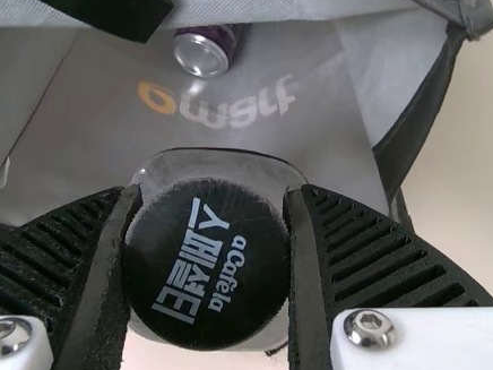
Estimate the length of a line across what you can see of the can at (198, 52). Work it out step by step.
Actual span ≈ 5.7 cm
Endpoints: (173, 52), (235, 52)
Span in pixels = 235 - 173 = 62 px
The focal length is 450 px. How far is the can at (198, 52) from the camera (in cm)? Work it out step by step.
Distance = focal length × actual span / span in pixels = 450 × 5.7 / 62 = 41.4 cm
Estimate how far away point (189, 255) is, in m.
0.095
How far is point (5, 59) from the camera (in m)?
0.261
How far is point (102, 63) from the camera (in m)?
0.373
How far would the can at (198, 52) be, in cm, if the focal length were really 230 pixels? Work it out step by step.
Distance = focal length × actual span / span in pixels = 230 × 5.7 / 62 = 21.1 cm
